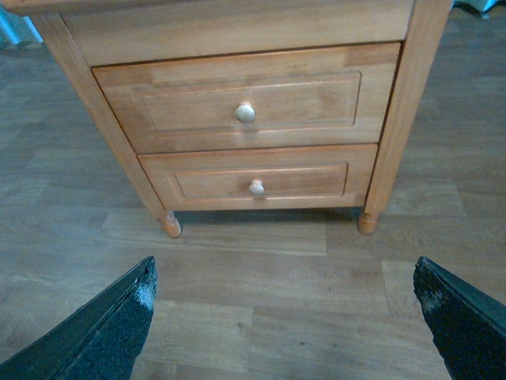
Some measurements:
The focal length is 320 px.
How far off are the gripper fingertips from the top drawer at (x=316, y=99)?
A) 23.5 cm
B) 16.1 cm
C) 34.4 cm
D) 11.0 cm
C) 34.4 cm
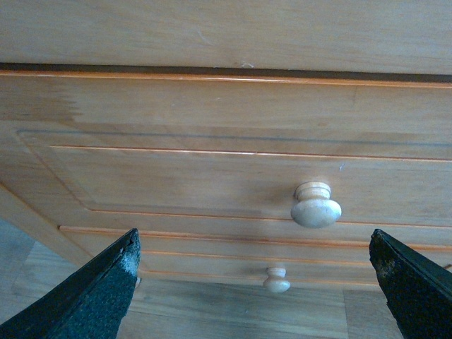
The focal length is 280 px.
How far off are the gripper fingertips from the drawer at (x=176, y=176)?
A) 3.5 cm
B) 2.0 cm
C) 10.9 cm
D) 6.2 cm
D) 6.2 cm
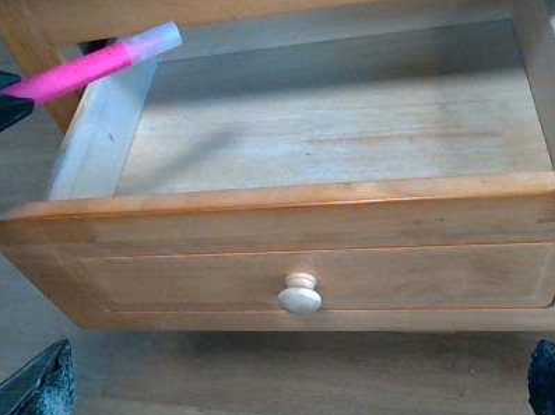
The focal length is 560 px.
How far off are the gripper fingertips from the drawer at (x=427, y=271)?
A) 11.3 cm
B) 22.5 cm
B) 22.5 cm
